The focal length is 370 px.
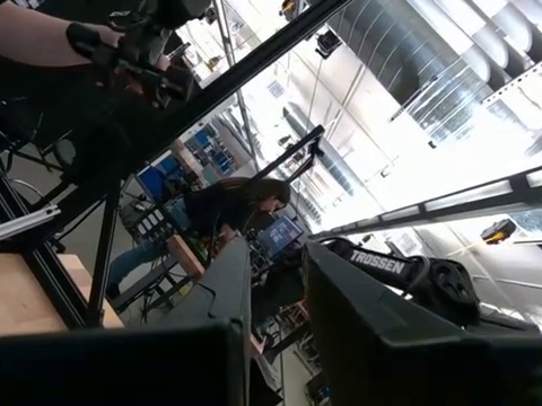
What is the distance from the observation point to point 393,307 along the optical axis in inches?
2.70

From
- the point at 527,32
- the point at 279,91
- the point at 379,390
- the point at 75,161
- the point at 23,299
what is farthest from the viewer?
the point at 279,91

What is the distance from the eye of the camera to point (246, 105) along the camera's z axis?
458.9cm

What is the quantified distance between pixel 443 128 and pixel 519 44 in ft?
2.702

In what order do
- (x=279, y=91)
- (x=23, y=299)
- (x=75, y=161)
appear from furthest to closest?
(x=279, y=91)
(x=75, y=161)
(x=23, y=299)

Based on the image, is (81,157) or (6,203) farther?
(81,157)

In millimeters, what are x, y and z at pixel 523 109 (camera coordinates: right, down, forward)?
(1426, -528, 2169)

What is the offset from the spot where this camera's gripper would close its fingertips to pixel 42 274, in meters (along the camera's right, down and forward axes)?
(-0.439, 0.119, 0.555)

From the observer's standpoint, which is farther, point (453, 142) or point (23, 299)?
point (453, 142)

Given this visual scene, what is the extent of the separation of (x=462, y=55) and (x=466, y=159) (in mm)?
967

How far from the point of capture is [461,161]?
3.081 metres

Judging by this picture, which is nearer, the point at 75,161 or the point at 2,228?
the point at 2,228

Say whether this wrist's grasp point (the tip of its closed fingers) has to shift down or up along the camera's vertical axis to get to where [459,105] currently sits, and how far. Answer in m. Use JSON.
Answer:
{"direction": "up", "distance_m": 0.667}

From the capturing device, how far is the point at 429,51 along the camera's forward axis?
7.965 feet

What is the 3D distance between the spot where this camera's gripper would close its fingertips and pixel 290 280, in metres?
0.649

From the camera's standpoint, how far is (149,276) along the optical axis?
2.131 meters

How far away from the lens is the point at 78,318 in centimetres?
65.8

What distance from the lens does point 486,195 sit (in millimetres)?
2198

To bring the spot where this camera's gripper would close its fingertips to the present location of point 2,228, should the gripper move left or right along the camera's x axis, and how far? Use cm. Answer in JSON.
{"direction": "left", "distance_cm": 47.5}

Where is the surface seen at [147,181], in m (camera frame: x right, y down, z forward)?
(-1.256, -0.223, 3.629)

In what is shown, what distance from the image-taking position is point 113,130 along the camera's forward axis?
245.0 centimetres

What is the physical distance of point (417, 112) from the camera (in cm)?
286.3

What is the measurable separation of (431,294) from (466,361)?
51.8cm

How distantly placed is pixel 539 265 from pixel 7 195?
396.1 cm

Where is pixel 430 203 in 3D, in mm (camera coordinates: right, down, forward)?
(1200, 4, 2855)

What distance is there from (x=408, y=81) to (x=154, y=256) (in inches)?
85.78

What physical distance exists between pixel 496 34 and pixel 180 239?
204.5 cm
